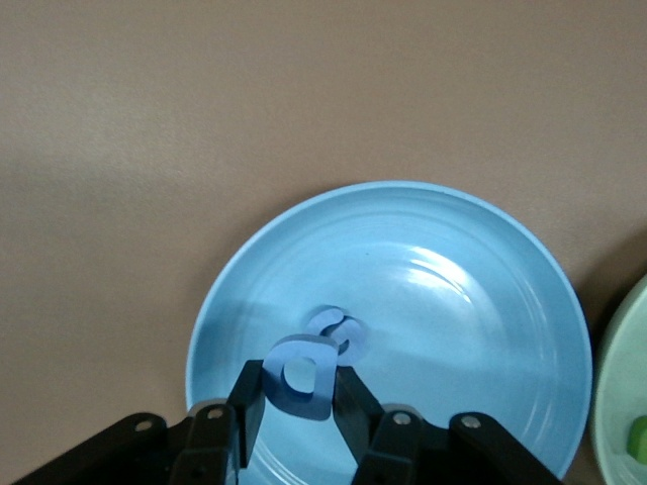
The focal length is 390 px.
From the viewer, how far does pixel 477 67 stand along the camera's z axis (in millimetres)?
206

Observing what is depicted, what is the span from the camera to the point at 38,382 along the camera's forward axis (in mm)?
208

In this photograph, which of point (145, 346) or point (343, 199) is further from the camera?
point (145, 346)

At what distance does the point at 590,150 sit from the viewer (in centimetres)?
21.1

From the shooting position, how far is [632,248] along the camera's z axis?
0.216 m

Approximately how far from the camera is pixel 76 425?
8.29 inches

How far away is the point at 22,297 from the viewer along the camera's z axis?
0.672 feet

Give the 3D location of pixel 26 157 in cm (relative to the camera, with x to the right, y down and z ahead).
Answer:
(-15.4, -4.6, 20.0)

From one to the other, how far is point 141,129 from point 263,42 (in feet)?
0.254

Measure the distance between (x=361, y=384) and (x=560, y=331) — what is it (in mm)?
118

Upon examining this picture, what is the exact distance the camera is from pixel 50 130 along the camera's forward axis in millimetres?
200

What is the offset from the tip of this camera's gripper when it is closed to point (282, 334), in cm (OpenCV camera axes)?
(-1.3, -1.6, 4.2)

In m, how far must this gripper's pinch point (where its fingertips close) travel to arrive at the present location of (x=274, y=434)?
0.059

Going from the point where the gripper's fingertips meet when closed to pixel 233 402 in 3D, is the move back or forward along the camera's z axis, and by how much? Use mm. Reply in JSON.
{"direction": "back", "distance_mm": 39}

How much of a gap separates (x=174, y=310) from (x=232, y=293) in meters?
0.042

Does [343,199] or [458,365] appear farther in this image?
[458,365]

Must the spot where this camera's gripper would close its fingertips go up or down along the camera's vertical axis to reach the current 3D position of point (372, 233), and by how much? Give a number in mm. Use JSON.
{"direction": "up", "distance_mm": 69}

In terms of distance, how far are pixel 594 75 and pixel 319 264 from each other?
0.179 m

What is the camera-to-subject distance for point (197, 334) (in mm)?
182

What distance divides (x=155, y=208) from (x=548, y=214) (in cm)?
21.1

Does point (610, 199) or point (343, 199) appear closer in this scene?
point (343, 199)

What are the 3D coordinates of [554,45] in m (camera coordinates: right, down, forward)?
(0.121, -0.107, 0.207)

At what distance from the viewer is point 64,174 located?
0.660ft

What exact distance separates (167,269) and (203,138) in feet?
0.233

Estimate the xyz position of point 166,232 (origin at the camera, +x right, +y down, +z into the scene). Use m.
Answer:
(-0.084, -0.007, 0.206)
